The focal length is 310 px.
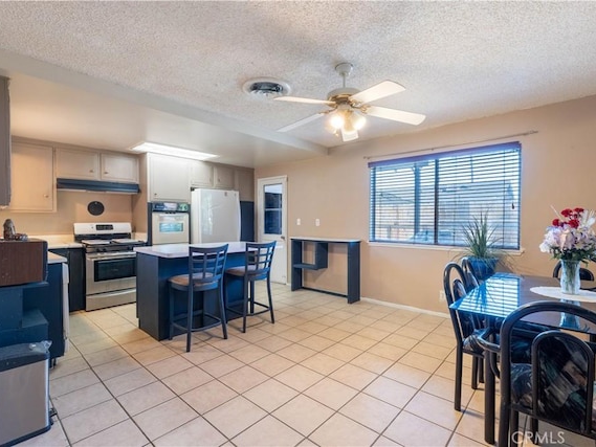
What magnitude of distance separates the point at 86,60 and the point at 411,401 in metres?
3.21

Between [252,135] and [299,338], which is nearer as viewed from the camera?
[299,338]

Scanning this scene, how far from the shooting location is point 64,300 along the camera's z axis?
8.30 ft

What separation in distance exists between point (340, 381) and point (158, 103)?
2.80 meters

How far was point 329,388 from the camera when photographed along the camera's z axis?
2191mm

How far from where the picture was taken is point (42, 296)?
2431mm

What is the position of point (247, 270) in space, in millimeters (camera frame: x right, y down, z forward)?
(-532, 498, 3294)

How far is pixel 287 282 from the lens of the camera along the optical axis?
555 centimetres

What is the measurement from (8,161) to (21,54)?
0.73 metres

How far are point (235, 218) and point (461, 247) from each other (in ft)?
11.3

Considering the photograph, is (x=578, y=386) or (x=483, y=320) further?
(x=483, y=320)

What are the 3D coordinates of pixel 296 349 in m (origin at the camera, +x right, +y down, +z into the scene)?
(-0.01, 1.14, 2.84)

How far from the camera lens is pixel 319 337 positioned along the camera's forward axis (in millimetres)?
3123

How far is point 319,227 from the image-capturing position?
5.04m

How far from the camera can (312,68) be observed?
2281mm

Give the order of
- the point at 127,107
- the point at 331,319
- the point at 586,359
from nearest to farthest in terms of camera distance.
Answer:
1. the point at 586,359
2. the point at 127,107
3. the point at 331,319

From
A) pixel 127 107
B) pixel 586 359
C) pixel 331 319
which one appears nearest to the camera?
pixel 586 359

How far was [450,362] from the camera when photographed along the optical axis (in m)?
2.59

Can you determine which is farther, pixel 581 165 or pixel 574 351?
pixel 581 165

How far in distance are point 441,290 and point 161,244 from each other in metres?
3.87

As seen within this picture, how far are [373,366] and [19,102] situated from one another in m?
3.70

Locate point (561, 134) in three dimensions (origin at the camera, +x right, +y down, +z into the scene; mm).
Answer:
(2525, -852, 3015)

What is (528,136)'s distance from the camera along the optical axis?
10.5ft
